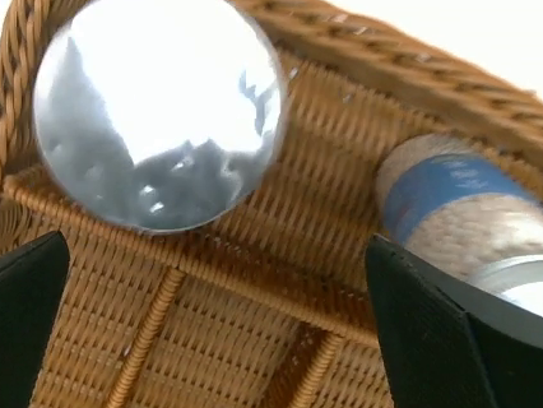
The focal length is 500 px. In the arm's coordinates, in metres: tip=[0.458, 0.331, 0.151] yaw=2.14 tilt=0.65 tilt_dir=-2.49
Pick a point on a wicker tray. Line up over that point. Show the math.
Wicker tray: pixel (214, 355)
Going straight down, the gripper lands at: (239, 160)
Gap right in the picture ~ -0.013 m
Gap up in the picture ~ -0.121 m
Picture right, in the arm's axes = (cos(yaw), sin(yaw)) = (cos(2.14), sin(2.14)) = (-0.539, 0.842)
Picture up, in the arm's axes = (-sin(yaw), cos(yaw)) = (-0.842, -0.539)
Move = gap right * picture right + gap up * picture up = -0.013 * (-0.539, 0.842) + (-0.121) * (-0.842, -0.539) = (0.109, 0.054) m
Target = tip + move = (0.458, 0.331) + (0.109, 0.054) = (0.567, 0.385) m
Length of the move = sqrt(0.109**2 + 0.054**2) = 0.122 m
Already lined up (within 0.02 m)? 0.122 >= 0.02, so no
